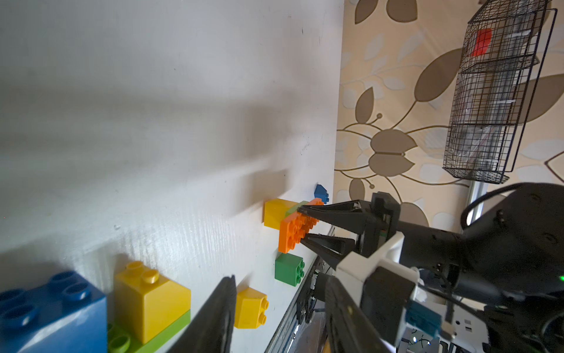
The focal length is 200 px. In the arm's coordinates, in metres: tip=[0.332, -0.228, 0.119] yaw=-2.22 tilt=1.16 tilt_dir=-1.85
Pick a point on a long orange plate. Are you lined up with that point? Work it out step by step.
Long orange plate: at (292, 231)
Where the gripper would land if it went straight down: (150, 244)
Error right in the picture ~ 0.132 m
Error up in the picture ~ -0.030 m, after correcting for the viewing angle (in raw pixels, the point is above the landing spot)
Picture right, in the arm's axes = (cos(yaw), sin(yaw)) = (cos(-2.22), sin(-2.22)) = (-0.605, -0.797)
Picture up, in the arm's axes = (-sin(yaw), cos(yaw)) = (0.797, -0.605)
Move = error right * picture right + error up * picture up = 0.132 * (-0.605, -0.797) + (-0.030) * (0.797, -0.605) = (-0.104, -0.087) m
Goal = tip + move = (0.332, -0.228) + (-0.104, -0.087) = (0.228, -0.315) m
Length of the move = sqrt((-0.104)**2 + (-0.087)**2) = 0.136 m
Lined up (within 0.02 m)? 0.136 >= 0.02, so no
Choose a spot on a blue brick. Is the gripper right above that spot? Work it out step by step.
Blue brick: at (52, 311)
Where the gripper would land if it went straight down: (150, 244)
Error right in the picture ~ -0.053 m
Error up in the picture ~ 0.002 m
Picture right, in the arm's axes = (cos(yaw), sin(yaw)) = (cos(-2.22), sin(-2.22)) = (-0.605, -0.797)
Picture up, in the arm's axes = (-sin(yaw), cos(yaw)) = (0.797, -0.605)
Move = error right * picture right + error up * picture up = -0.053 * (-0.605, -0.797) + 0.002 * (0.797, -0.605) = (0.034, 0.041) m
Goal = tip + move = (0.332, -0.228) + (0.034, 0.041) = (0.366, -0.187) m
Length of the move = sqrt(0.034**2 + 0.041**2) = 0.053 m
Lined up (within 0.02 m)? 0.053 >= 0.02, so no
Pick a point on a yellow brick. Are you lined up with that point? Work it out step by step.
Yellow brick: at (149, 301)
Where the gripper would land if it went straight down: (150, 244)
Error right in the picture ~ -0.021 m
Error up in the picture ~ -0.016 m
Picture right, in the arm's axes = (cos(yaw), sin(yaw)) = (cos(-2.22), sin(-2.22)) = (-0.605, -0.797)
Picture up, in the arm's axes = (-sin(yaw), cos(yaw)) = (0.797, -0.605)
Move = error right * picture right + error up * picture up = -0.021 * (-0.605, -0.797) + (-0.016) * (0.797, -0.605) = (0.000, 0.026) m
Goal = tip + move = (0.332, -0.228) + (0.000, 0.026) = (0.332, -0.202) m
Length of the move = sqrt(0.000**2 + 0.026**2) = 0.026 m
Lined up (within 0.02 m)? 0.026 >= 0.02, so no
